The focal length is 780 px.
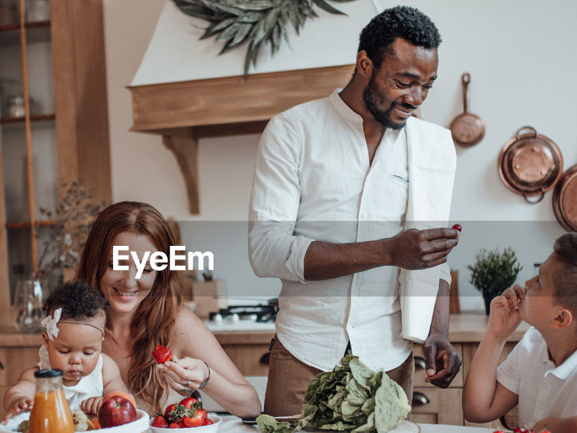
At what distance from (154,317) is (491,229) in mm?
1620

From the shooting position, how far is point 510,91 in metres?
2.96

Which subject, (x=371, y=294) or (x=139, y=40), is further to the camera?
(x=139, y=40)

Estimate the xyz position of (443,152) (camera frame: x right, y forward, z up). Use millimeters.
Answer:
(386, 1996, 159)

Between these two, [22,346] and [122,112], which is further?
[122,112]

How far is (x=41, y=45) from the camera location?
3062 mm

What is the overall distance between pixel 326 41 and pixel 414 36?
36.4 inches

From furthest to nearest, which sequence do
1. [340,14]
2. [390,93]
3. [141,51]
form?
[141,51], [340,14], [390,93]

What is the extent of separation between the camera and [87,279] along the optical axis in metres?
1.69

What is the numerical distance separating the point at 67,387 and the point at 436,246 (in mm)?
799

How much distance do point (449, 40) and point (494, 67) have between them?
0.20 metres

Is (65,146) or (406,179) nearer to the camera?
(406,179)

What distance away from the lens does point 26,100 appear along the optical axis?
3.02 metres

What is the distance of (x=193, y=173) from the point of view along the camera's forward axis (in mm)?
3126

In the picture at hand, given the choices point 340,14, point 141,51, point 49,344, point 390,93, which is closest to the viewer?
point 49,344

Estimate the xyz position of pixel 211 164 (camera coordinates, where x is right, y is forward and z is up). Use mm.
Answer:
(-312, 3163, 210)

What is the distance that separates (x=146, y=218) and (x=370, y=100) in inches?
24.0

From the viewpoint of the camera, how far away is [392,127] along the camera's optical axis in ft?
6.21

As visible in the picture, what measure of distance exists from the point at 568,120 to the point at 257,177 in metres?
1.49

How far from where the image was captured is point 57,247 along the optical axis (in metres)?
3.00

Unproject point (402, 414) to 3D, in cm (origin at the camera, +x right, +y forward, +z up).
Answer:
(21, 141, -36)

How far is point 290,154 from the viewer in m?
1.92

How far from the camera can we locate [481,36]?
297 cm
